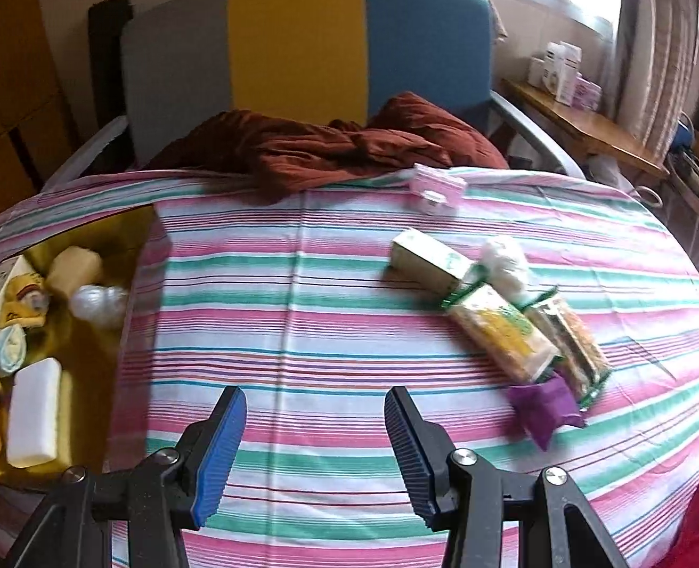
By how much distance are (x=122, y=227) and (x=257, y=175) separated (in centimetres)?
16.9

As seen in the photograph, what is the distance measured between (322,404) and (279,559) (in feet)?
0.37

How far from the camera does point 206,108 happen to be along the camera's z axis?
31.60 inches

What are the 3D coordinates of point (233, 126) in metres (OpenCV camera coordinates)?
(-0.155, -0.222, 0.397)

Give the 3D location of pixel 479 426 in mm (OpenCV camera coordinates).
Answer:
(97, 101, 210)

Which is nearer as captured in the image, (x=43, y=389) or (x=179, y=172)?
(x=43, y=389)

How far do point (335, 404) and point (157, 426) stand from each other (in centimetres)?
13.3

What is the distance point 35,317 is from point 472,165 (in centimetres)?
69.8

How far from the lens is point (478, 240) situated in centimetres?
34.6

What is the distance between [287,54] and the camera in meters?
0.72

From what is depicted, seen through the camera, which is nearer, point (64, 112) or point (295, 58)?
point (295, 58)

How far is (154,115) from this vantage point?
792 mm

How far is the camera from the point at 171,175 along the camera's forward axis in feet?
1.37

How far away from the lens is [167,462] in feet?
0.21

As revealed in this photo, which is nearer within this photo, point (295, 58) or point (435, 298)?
point (435, 298)

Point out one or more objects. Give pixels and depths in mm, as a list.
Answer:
- small pink box (437,189): 364 mm
- green-and-white box (429,259): 279 mm
- brown garment (322,147): 382 mm
- purple pouch (546,408): 190 mm
- striped tablecloth (322,317): 267 mm

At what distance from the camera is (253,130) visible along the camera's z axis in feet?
1.20

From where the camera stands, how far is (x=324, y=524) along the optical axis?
159 mm
